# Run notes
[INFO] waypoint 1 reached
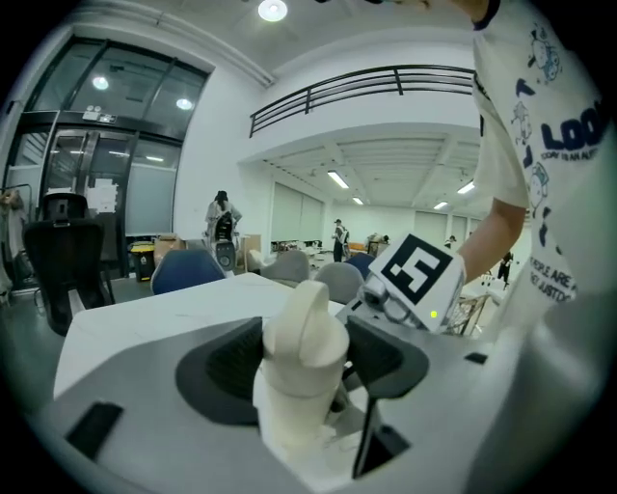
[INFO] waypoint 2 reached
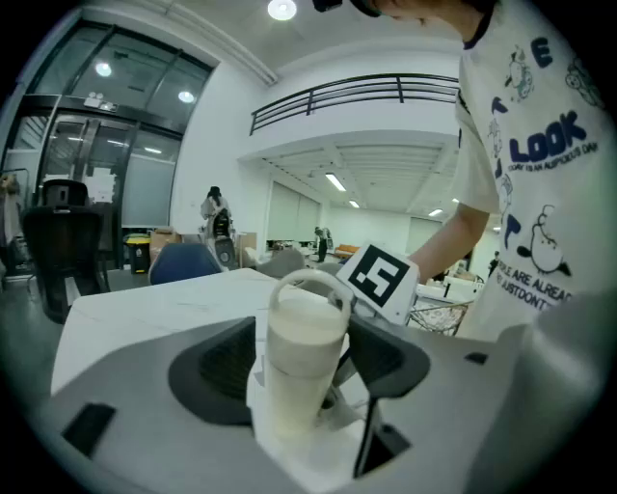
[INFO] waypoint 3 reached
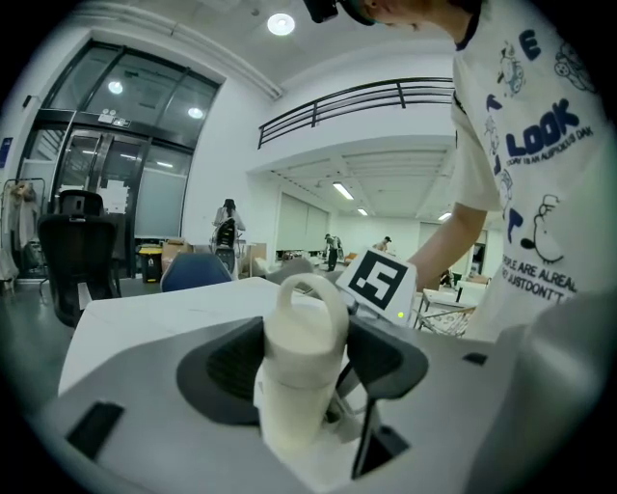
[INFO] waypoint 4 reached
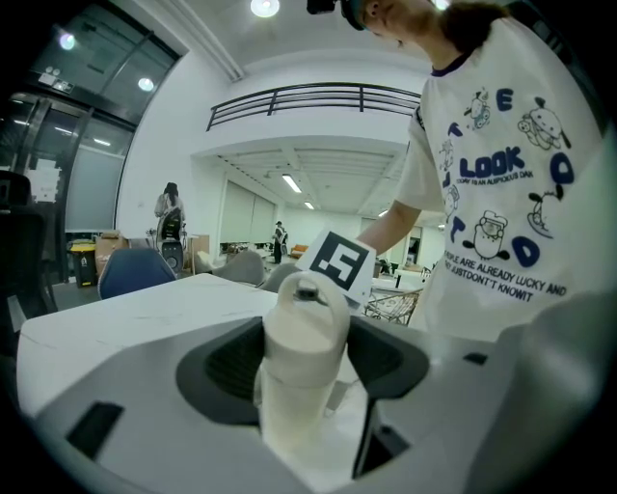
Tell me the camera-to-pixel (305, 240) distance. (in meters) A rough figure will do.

5.6 m.

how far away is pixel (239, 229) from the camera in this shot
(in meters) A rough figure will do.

4.5 m.

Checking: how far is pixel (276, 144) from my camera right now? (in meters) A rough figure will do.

2.0 m.

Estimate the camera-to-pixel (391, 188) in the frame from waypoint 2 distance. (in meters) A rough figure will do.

3.9 m.

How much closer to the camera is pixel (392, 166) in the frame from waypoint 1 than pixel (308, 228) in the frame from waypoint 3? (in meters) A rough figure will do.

2.8 m.

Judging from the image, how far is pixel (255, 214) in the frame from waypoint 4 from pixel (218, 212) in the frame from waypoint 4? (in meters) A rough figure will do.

1.9 m.

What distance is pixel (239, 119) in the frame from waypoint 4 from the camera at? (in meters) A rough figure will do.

2.0 m.

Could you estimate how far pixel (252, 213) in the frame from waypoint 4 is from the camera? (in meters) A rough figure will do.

5.0 m.

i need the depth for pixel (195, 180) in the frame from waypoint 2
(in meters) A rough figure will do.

2.2 m.

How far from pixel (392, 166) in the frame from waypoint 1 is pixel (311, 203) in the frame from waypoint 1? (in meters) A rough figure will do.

3.5 m.

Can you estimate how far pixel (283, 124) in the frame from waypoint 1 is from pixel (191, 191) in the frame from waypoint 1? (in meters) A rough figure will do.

2.1 m.

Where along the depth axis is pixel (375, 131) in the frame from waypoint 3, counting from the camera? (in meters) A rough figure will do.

1.6 m.

